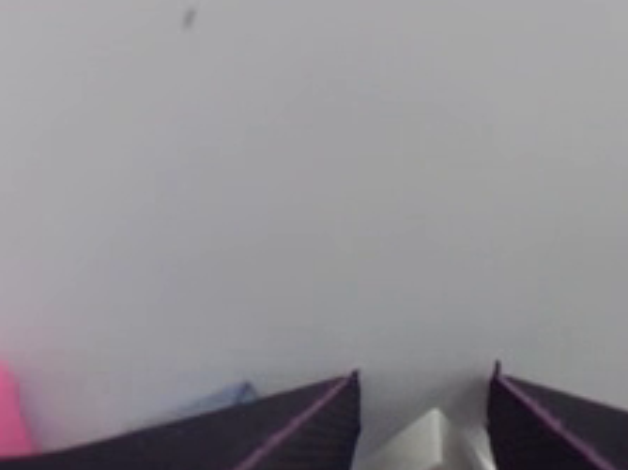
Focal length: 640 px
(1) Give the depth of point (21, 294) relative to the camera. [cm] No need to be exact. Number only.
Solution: 12
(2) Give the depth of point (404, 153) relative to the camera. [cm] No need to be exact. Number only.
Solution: 10
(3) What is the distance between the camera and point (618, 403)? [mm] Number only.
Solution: 106
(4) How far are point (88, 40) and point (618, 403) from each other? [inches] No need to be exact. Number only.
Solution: 5
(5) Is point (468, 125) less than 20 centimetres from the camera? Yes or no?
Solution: Yes.
